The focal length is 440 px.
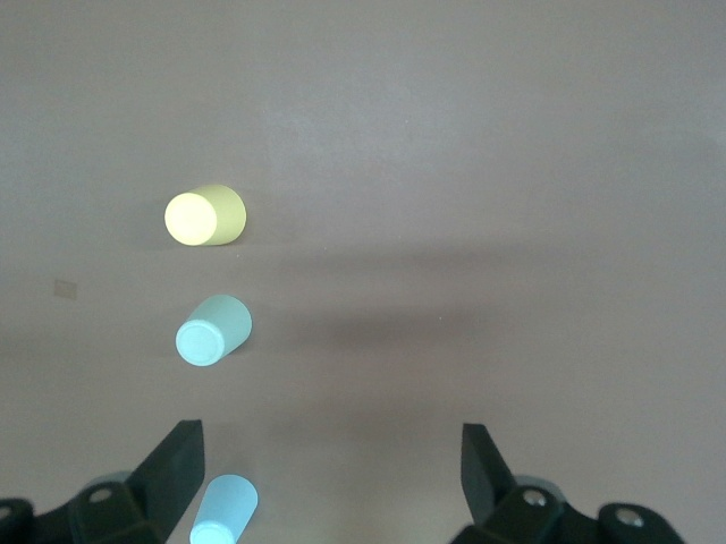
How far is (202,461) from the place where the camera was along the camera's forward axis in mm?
155

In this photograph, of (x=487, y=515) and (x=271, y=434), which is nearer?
(x=487, y=515)

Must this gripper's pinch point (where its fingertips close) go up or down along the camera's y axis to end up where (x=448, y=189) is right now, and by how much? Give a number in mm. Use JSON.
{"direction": "up", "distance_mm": 163}

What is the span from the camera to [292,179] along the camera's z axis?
542mm

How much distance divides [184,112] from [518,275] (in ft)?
1.514

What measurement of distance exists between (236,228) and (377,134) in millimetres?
205

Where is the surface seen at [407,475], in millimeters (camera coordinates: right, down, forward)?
(59, 286, 620)

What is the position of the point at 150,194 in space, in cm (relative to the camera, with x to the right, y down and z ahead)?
(-27.1, -10.0, 54.8)

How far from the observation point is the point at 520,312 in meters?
0.570

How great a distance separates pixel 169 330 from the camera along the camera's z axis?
58.4 cm

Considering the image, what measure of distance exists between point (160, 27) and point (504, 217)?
46.9cm

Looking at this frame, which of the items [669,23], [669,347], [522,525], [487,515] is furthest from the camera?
[669,347]

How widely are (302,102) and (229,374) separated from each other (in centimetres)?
36.6

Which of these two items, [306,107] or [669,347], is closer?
[306,107]

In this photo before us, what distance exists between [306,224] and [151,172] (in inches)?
8.00

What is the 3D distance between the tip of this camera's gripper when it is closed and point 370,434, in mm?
474

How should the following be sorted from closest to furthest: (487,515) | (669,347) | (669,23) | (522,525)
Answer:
(522,525)
(487,515)
(669,23)
(669,347)

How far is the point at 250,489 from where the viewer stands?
62.6 centimetres

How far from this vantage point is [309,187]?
54.3cm

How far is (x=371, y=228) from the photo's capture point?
55.2 centimetres

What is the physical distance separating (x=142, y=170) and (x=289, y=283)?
0.230 m

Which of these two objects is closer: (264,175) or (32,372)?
(264,175)

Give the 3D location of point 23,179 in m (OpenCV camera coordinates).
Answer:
(-0.431, -0.119, 0.546)

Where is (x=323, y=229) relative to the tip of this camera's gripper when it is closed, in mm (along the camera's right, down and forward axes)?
(-42, -115, 389)

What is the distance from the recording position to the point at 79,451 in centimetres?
62.1

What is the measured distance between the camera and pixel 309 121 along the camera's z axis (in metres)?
0.528

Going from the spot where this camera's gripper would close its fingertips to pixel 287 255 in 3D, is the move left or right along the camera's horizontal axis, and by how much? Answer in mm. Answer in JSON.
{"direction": "left", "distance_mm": 89}
